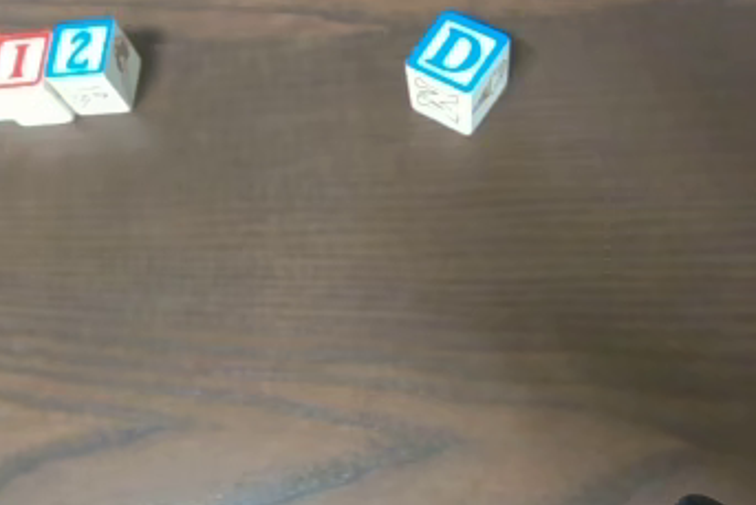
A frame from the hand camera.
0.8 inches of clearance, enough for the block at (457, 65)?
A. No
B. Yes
A.
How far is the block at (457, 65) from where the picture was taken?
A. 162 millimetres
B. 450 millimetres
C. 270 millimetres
C.
